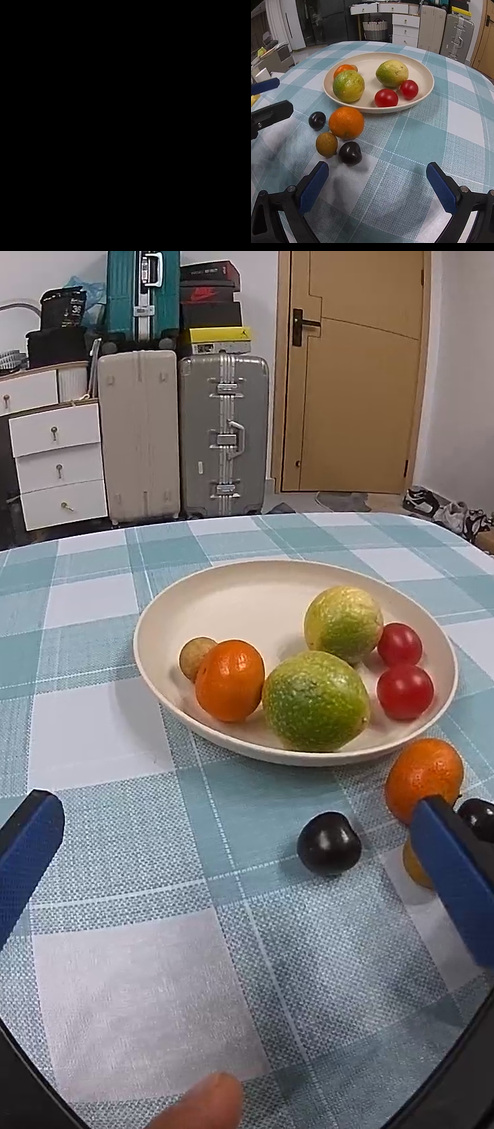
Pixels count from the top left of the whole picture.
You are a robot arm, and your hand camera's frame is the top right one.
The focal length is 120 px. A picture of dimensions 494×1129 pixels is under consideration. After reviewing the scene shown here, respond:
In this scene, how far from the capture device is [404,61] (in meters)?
0.246

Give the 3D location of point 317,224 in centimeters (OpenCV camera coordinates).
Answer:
(-6.3, 11.1, 8.5)

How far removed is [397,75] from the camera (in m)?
0.170

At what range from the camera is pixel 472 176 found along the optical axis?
0.338ft

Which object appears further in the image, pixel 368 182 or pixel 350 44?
pixel 350 44

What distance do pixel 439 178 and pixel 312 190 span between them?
0.098 m

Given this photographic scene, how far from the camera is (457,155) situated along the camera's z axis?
0.124m

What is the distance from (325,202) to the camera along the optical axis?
10.3 centimetres

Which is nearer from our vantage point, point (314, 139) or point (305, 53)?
point (314, 139)

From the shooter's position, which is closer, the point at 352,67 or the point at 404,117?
the point at 404,117

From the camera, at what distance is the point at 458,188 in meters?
0.058

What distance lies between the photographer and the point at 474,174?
0.340 feet

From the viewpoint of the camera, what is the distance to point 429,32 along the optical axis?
1.044m

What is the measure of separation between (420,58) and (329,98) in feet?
0.908

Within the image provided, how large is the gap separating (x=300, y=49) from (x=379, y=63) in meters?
3.209

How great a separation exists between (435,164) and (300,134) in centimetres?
18.3

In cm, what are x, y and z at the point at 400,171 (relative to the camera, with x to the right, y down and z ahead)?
(3.1, 5.5, 12.1)
